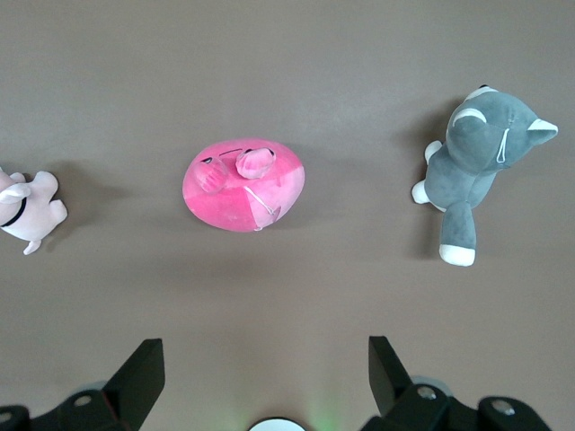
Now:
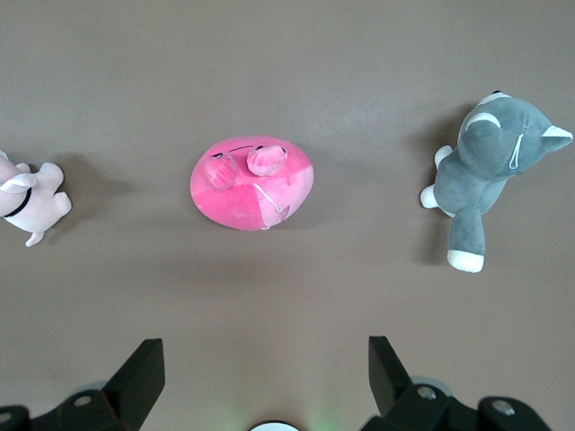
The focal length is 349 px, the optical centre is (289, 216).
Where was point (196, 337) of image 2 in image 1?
[195, 337]
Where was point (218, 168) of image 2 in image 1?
[207, 173]
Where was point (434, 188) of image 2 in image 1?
[425, 183]
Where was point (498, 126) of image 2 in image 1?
[484, 121]
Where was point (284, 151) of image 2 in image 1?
[272, 153]
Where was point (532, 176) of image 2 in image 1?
[522, 168]
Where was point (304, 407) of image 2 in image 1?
[304, 402]
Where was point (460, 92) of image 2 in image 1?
[448, 86]
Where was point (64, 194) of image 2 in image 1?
[59, 202]
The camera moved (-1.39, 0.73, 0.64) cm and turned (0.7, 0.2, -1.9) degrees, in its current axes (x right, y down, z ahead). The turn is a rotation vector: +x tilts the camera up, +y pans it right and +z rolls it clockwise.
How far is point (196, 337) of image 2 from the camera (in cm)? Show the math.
In image 1: (195, 337)
Lens distortion: small
Without the rotation = (195, 337) rotated by (-0.7, -0.2, 1.9) degrees = (189, 339)
Shift in x = 189 - 196 = -7 px, too small to triangulate
Depth by eye ≈ 67.5 cm
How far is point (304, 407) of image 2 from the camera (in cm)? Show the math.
In image 1: (304, 402)
Lens distortion: small
Without the rotation = (304, 402) rotated by (-0.7, -0.2, 1.9) degrees = (297, 408)
Shift in x = 297 - 304 = -7 px, too small to triangulate
Depth by eye ≈ 69.8 cm
